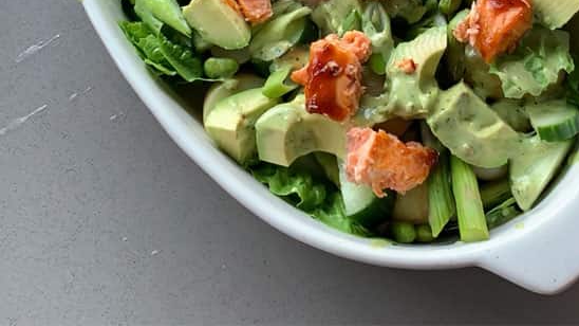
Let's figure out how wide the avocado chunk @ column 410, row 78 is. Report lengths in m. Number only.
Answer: 0.027
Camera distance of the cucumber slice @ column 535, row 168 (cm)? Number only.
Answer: 63.0
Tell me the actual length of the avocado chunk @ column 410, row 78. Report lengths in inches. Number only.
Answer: 2.1
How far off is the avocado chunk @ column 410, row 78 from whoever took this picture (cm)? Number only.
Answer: 62.9
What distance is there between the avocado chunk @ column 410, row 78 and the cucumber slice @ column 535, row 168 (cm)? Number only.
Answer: 7.1
